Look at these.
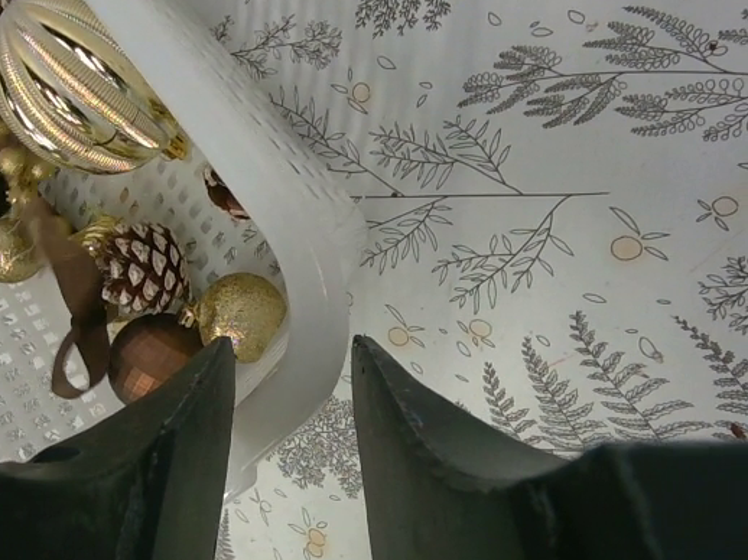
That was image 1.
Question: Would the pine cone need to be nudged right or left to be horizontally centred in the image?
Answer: right

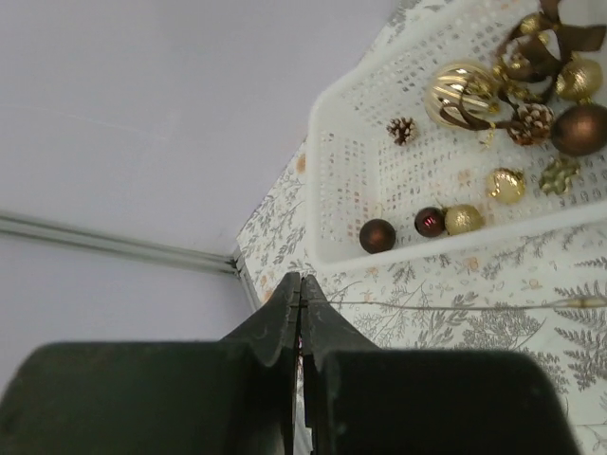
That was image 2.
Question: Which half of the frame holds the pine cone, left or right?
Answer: right

